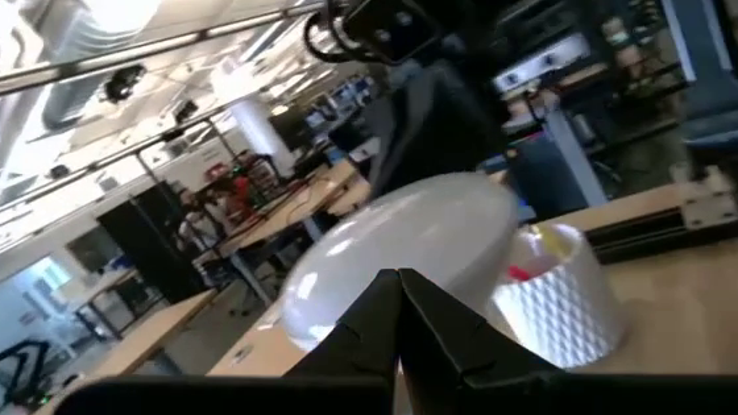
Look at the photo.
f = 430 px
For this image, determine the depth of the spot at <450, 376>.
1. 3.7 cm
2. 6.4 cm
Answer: 2
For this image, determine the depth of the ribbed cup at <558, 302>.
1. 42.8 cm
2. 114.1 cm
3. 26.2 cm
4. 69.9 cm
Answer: 1
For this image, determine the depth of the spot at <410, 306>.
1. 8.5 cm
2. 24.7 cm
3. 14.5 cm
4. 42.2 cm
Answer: 1
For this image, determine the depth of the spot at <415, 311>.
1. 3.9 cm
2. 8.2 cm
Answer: 2
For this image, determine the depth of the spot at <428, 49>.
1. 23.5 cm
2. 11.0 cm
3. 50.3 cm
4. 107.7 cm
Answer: 1
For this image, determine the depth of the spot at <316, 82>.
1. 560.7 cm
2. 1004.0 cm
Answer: 1
